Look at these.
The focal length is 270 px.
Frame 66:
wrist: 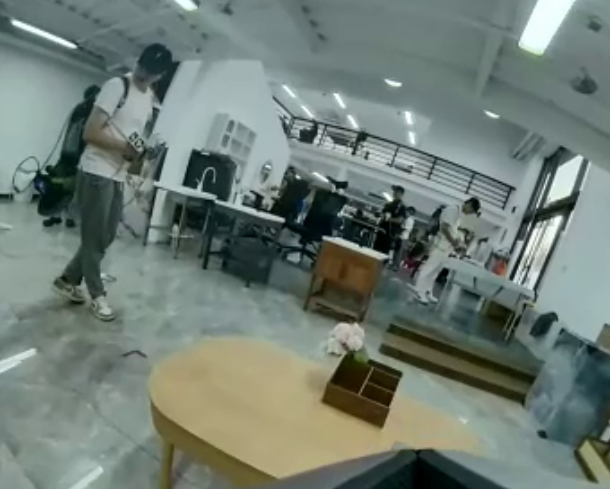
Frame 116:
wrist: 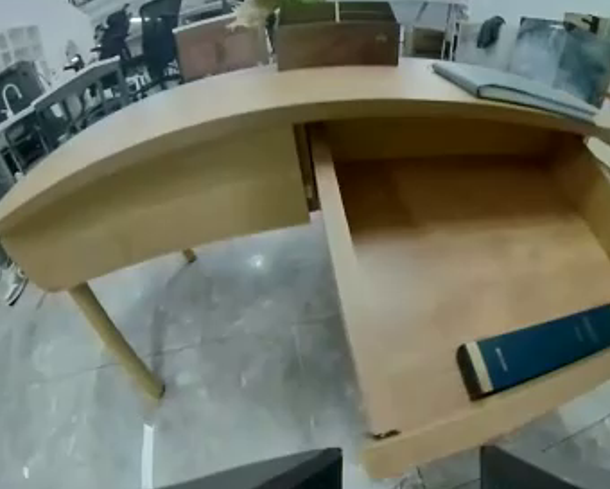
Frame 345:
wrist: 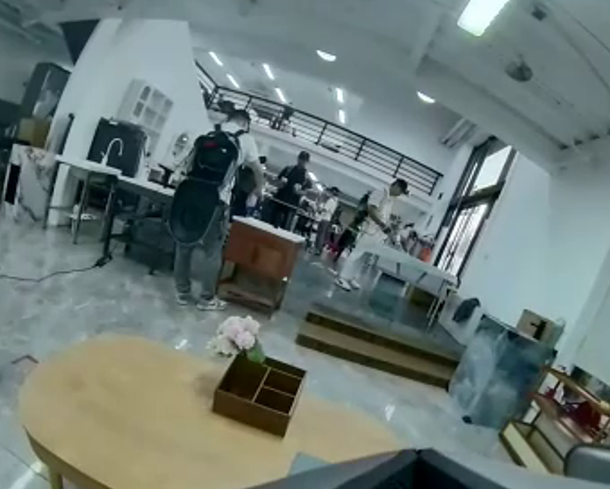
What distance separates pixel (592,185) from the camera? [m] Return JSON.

{"value_m": 1.52}

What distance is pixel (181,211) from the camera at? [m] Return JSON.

{"value_m": 2.10}

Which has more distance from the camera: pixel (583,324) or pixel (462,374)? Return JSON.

{"value": "pixel (462,374)"}

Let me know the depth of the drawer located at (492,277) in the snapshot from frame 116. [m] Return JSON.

{"value_m": 0.21}

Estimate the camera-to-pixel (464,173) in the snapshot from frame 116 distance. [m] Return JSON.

{"value_m": 0.30}

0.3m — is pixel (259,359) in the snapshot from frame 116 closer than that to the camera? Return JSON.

{"value": false}

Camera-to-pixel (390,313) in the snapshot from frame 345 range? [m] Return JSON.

{"value_m": 2.99}

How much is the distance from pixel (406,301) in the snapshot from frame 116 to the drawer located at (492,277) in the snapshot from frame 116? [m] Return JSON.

{"value_m": 0.09}

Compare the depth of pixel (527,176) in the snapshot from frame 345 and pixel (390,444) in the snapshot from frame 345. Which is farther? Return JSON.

{"value": "pixel (527,176) in the snapshot from frame 345"}

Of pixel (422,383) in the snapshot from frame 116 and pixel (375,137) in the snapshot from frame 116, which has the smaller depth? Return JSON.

{"value": "pixel (422,383) in the snapshot from frame 116"}

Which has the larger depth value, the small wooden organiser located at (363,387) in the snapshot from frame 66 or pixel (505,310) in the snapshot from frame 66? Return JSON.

{"value": "pixel (505,310) in the snapshot from frame 66"}

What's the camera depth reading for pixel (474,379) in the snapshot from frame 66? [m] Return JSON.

{"value_m": 1.72}

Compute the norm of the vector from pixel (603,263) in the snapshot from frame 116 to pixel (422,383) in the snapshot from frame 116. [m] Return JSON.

{"value_m": 0.27}

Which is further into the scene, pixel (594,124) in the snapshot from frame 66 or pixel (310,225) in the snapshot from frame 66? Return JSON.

{"value": "pixel (310,225) in the snapshot from frame 66"}

